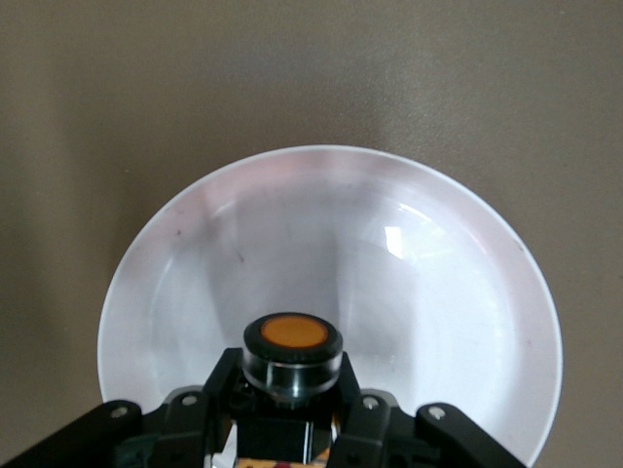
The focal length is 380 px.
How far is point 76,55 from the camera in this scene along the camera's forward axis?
147 millimetres

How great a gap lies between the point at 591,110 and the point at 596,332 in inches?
3.67

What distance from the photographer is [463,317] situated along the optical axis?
6.08 inches

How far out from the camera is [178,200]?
0.142 metres

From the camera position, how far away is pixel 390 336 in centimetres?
15.9

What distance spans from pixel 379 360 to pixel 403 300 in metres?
0.029

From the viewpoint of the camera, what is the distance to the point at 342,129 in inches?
5.86

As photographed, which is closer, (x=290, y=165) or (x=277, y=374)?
(x=277, y=374)

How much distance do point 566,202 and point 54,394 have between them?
0.242m

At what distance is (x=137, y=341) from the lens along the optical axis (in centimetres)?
16.2

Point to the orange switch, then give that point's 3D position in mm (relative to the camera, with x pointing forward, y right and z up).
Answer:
(292, 344), at (125, -7, -36)

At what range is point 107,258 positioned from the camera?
6.40 inches

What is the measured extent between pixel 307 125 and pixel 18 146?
12.0 centimetres

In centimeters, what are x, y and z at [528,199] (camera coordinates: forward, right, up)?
(15.2, 8.7, 1.5)

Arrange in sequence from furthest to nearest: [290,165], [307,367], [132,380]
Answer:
[132,380], [290,165], [307,367]

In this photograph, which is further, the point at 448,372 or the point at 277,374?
the point at 448,372

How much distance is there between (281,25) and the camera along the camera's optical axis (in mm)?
142

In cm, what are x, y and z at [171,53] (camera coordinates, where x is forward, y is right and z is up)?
(14.5, -5.5, 7.1)
